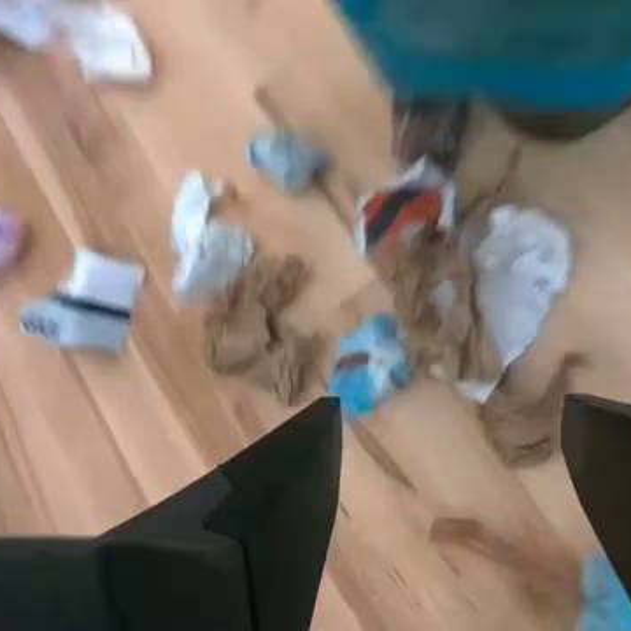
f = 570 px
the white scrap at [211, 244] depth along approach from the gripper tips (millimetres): 270
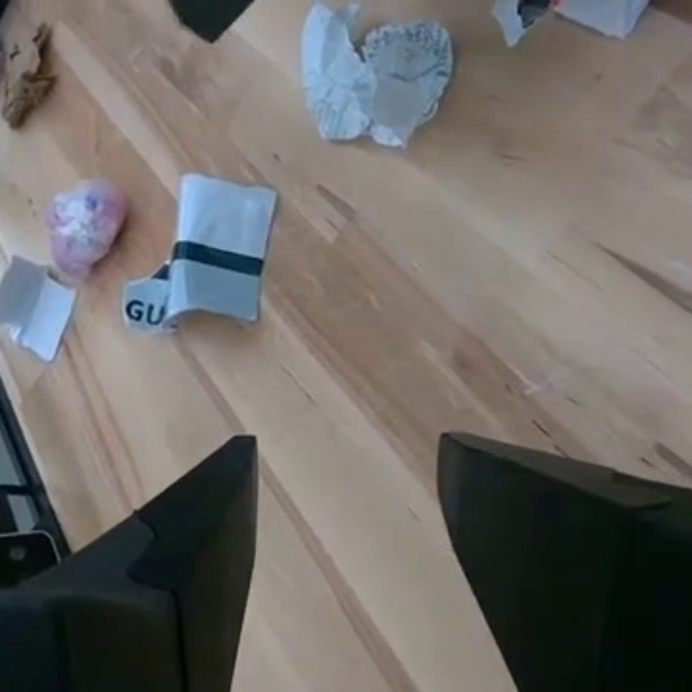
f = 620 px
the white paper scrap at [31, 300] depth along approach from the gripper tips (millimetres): 290
